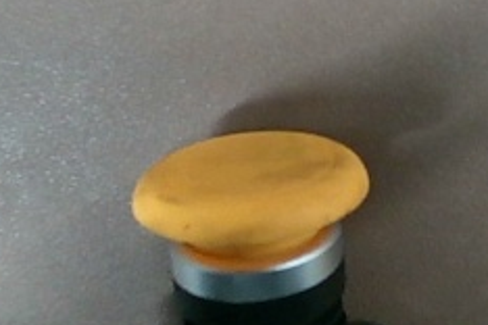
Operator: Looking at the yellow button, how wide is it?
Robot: about 3.7 cm
